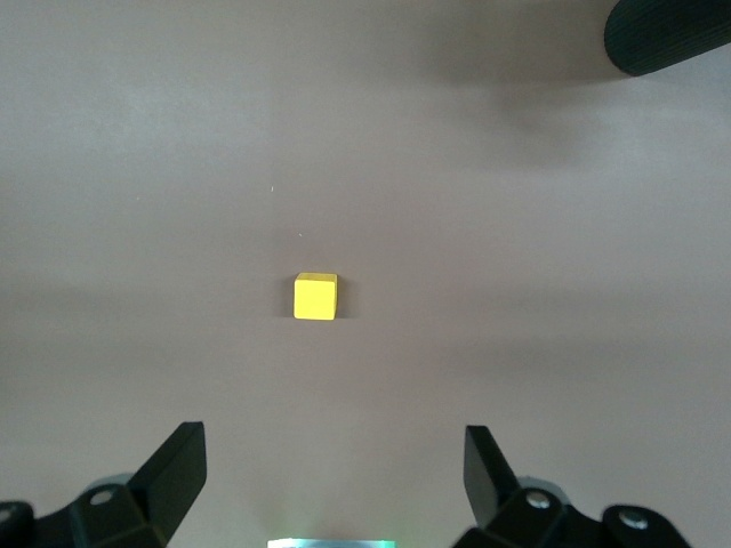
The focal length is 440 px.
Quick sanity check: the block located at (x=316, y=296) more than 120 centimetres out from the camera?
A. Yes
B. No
B
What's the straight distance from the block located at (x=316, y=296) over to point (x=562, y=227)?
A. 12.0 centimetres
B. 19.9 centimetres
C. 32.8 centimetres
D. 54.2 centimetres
C
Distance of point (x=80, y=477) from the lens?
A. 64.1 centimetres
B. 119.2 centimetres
A
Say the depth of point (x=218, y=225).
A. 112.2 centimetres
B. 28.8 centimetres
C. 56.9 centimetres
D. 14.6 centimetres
C
